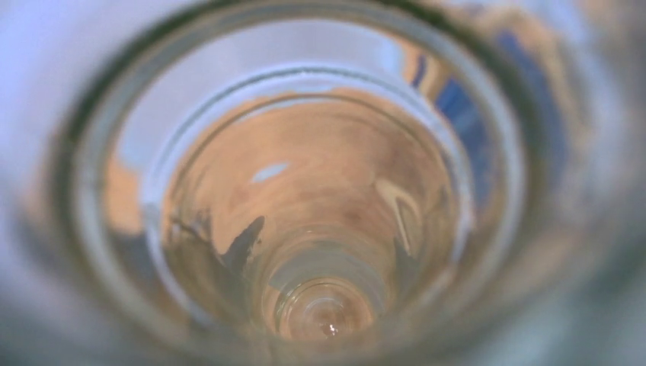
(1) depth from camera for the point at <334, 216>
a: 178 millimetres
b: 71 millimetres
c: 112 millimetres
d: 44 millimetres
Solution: c: 112 millimetres
